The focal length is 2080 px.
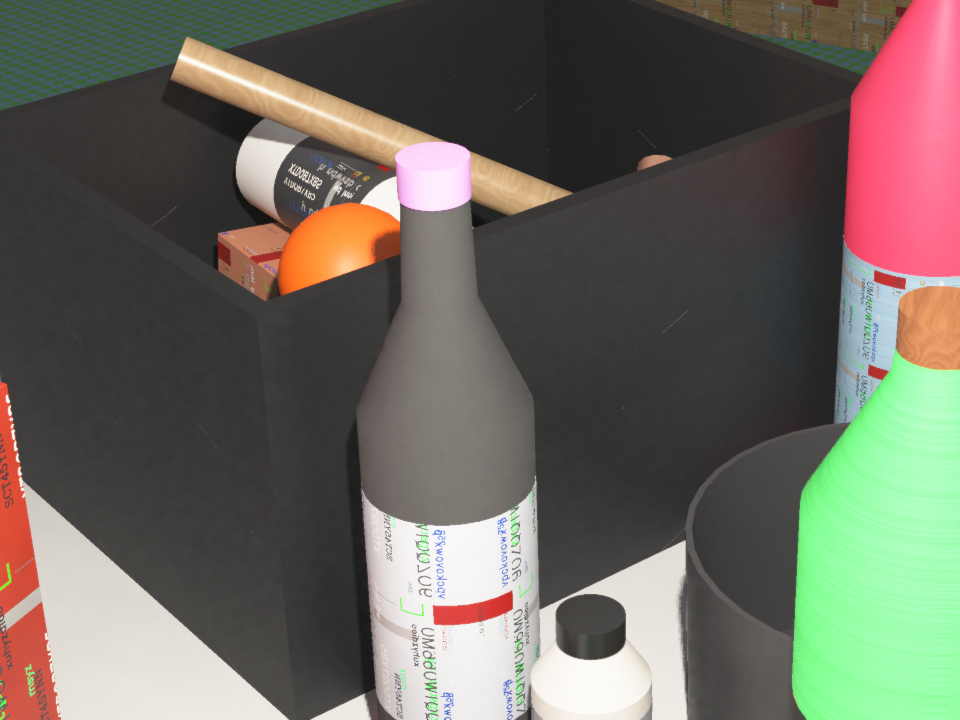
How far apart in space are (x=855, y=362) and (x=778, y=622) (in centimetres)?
15.0

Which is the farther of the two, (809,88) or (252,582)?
(809,88)

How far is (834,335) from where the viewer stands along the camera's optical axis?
44.90 inches

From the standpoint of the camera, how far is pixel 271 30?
13.555 ft

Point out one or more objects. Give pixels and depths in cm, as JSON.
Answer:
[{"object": "bottle", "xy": [591, 666], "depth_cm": 88.0}]

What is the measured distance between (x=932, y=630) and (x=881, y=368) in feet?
1.336

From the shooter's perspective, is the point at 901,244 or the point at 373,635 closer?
the point at 373,635

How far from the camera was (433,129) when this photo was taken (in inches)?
50.85

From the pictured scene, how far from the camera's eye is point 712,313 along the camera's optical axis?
3.517ft

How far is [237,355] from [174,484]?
0.424ft

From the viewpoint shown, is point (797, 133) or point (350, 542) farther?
point (797, 133)

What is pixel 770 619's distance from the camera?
1.036 meters

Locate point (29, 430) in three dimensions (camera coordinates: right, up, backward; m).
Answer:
(-0.253, -0.040, -1.168)

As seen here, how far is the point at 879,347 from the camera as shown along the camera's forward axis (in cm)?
108.0

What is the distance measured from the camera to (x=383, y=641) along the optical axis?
3.019 feet

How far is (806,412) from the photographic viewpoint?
1150 millimetres

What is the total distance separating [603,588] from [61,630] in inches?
11.07

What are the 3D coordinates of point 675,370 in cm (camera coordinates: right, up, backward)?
(10.0, -0.5, -107.1)
